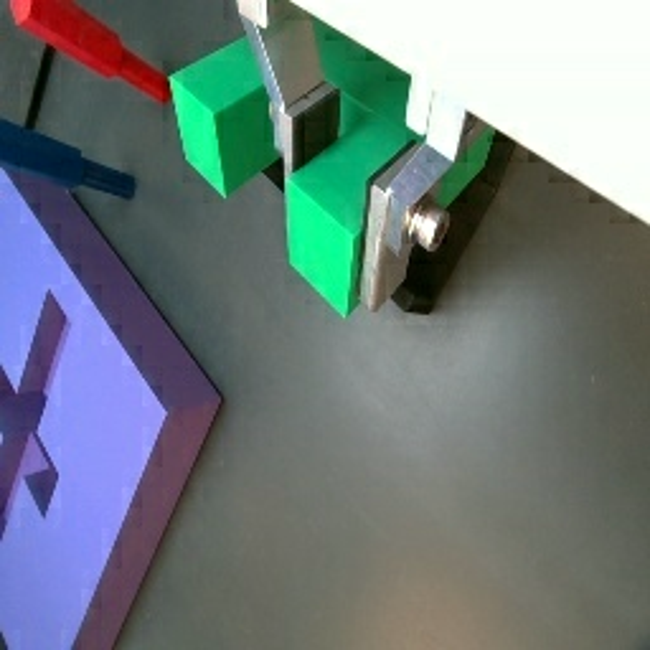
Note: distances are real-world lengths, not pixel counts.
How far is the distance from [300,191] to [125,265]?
0.245 meters

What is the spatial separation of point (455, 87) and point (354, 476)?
0.636ft

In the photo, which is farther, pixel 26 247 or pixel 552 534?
pixel 26 247

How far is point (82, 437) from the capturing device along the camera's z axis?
272 millimetres

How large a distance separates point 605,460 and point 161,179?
317 millimetres

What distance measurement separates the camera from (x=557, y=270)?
0.629 ft

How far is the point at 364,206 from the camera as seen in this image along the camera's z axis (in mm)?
131

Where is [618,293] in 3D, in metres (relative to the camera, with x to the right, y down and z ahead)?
(0.138, -0.012, 0.181)

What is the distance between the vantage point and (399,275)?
5.67 inches

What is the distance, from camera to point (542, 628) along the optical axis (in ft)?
0.640

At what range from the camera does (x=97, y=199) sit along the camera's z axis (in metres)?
0.346

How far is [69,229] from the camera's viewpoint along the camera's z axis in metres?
0.312

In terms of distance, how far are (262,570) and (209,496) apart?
2.21 inches

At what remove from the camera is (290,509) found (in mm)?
260

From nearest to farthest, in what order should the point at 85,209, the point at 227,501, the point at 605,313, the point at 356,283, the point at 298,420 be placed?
the point at 356,283
the point at 605,313
the point at 298,420
the point at 227,501
the point at 85,209

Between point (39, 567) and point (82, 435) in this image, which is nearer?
point (82, 435)

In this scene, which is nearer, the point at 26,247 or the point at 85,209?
the point at 26,247

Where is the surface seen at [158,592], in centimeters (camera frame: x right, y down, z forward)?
(-12.7, 15.9, 31.4)

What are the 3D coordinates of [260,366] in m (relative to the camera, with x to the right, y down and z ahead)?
(-0.039, 0.020, 0.270)

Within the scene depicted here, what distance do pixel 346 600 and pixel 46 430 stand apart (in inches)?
9.18

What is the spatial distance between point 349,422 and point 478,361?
0.079m

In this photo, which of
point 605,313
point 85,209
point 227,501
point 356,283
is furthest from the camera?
point 85,209

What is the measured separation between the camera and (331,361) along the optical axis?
9.70 inches
